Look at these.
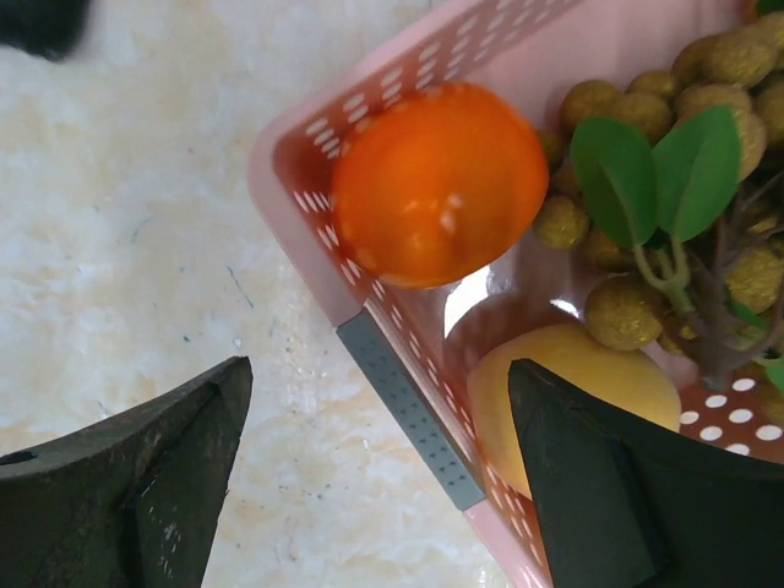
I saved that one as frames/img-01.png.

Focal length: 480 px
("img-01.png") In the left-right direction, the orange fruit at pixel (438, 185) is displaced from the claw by 1.9 cm to the right.
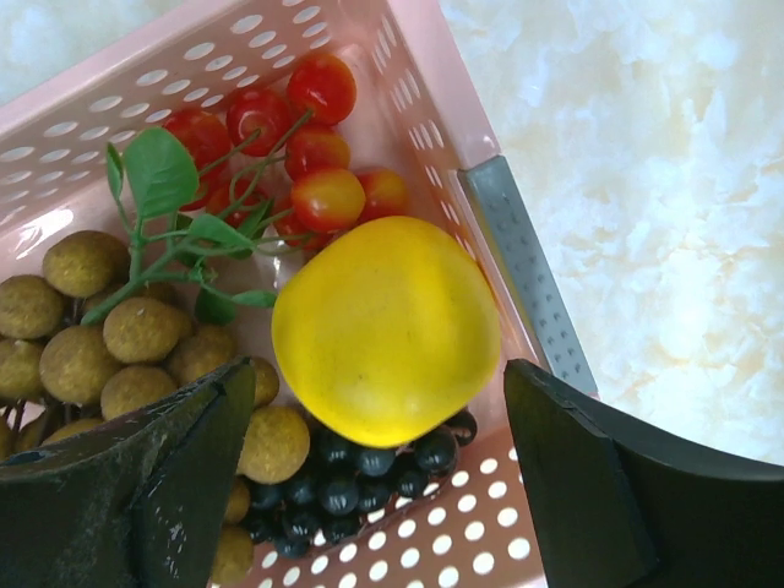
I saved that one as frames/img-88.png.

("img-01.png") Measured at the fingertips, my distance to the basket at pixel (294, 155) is 7.4 cm.
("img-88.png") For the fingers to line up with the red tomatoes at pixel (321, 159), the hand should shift 2.2 cm to the left.
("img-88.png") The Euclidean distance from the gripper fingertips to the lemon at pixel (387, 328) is 1.2 cm.
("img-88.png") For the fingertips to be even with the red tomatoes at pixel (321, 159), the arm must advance 7.3 cm.
